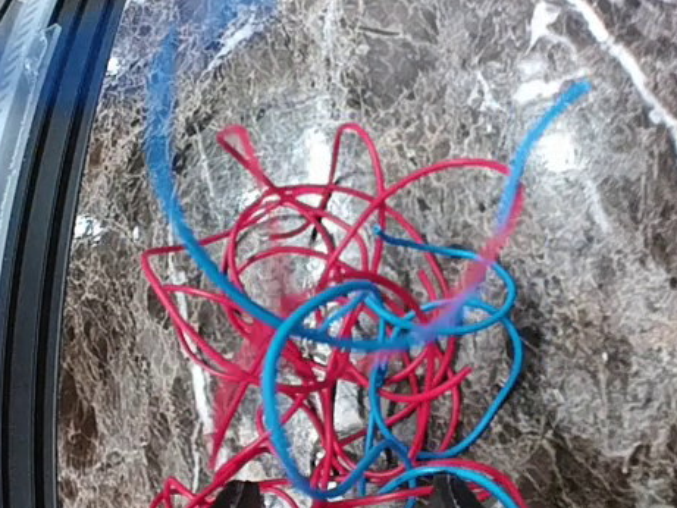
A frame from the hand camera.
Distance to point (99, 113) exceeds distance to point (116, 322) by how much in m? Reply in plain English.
Around 0.039 m, I think.
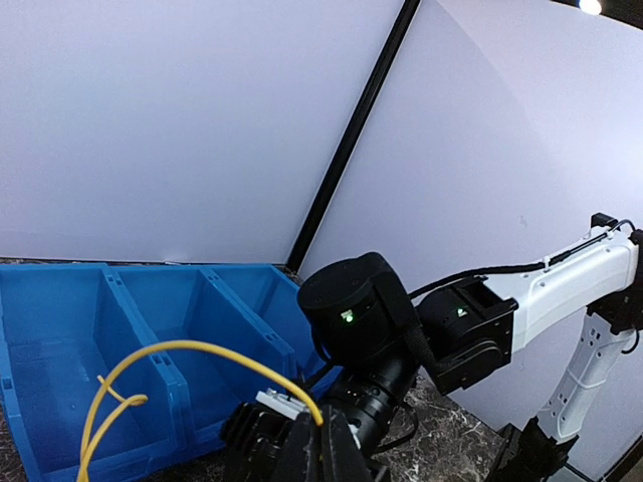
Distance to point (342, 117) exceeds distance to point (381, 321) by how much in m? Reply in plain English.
Around 0.658 m, I think.
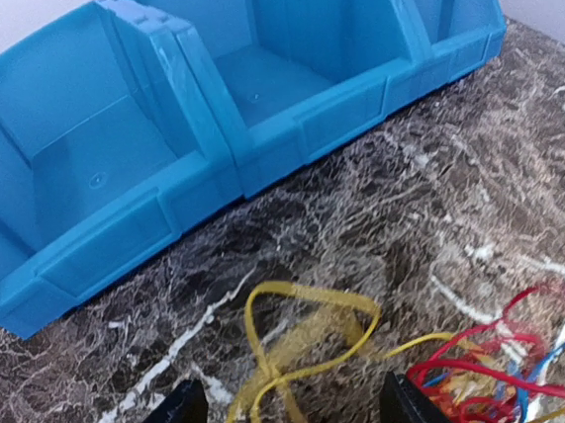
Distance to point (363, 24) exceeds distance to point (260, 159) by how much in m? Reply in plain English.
Around 0.045 m, I think.
